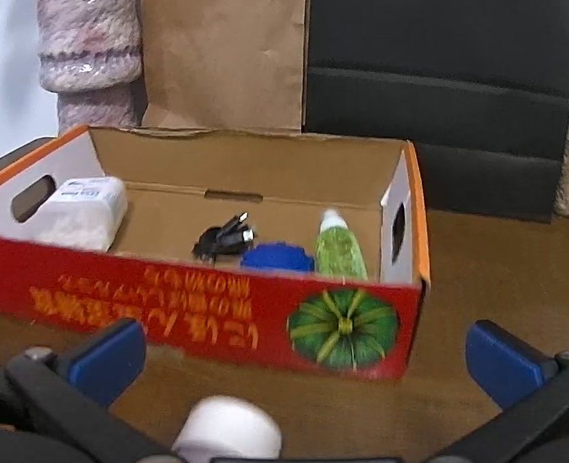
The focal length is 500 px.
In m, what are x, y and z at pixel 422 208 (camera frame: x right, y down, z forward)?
(0.089, -0.015, 0.312)

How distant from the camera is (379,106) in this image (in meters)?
0.448

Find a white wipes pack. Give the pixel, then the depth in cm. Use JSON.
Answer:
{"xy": [84, 209], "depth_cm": 37.5}

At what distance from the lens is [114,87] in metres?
0.555

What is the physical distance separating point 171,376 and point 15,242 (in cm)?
12.4

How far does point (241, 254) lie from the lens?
0.384 metres

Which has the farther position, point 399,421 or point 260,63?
point 260,63

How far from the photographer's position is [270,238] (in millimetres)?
420

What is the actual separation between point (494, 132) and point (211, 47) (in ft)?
1.015

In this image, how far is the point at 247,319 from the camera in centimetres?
26.4

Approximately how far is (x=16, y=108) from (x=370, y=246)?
638 mm

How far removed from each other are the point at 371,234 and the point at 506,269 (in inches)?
4.71

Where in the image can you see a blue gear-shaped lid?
(277,259)

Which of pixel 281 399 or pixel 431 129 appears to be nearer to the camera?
pixel 281 399

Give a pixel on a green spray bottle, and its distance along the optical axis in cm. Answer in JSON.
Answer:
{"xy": [340, 249], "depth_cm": 35.8}

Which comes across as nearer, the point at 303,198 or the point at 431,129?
the point at 431,129

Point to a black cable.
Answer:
(223, 239)

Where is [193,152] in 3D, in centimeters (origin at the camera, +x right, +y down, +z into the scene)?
(-8.9, -7.6, 47.7)

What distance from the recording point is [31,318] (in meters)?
0.309

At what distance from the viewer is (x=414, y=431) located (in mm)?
239

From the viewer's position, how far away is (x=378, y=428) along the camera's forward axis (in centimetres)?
24.4
